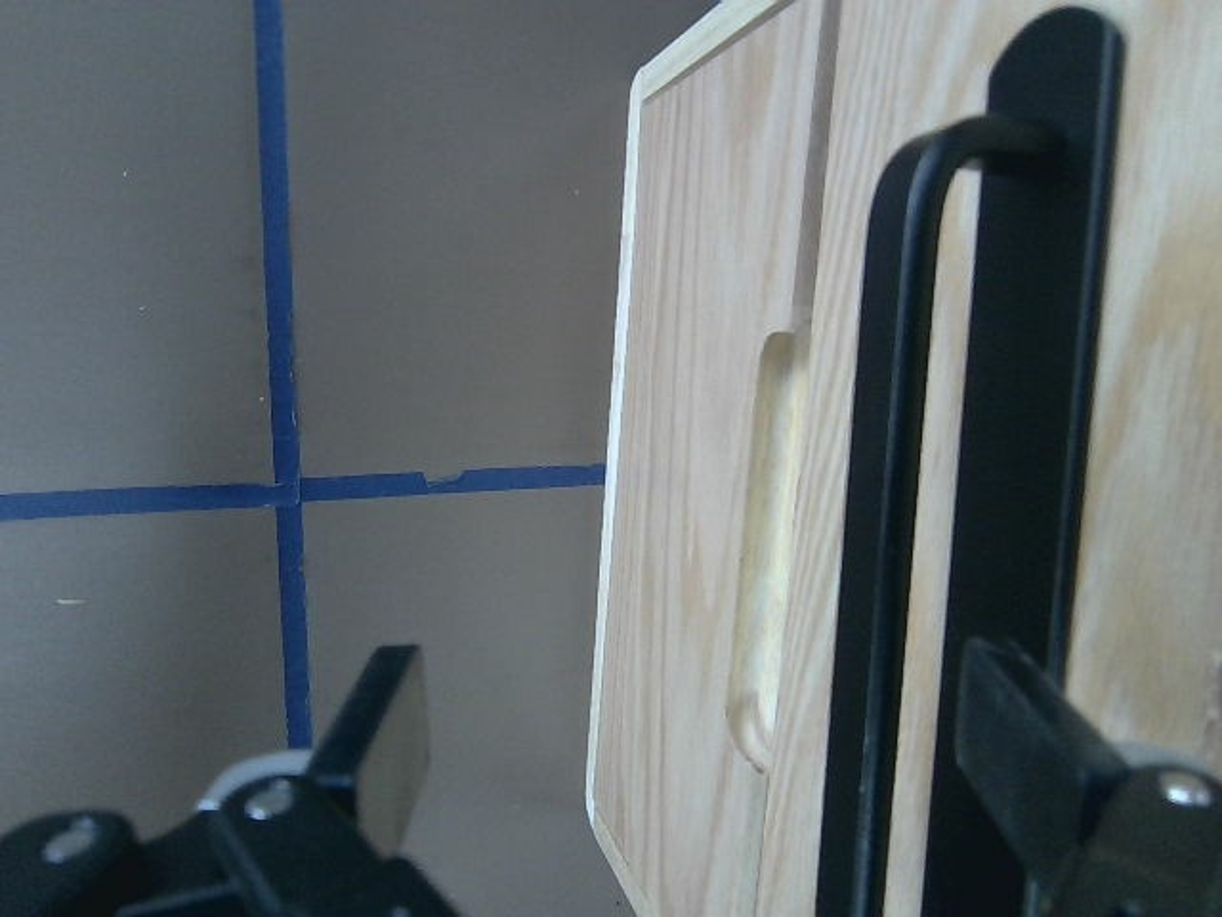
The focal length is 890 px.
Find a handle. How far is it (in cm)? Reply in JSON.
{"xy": [1041, 144], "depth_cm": 15.3}
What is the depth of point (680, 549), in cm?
30.8
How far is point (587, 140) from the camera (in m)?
0.372
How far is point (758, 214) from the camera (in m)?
0.262
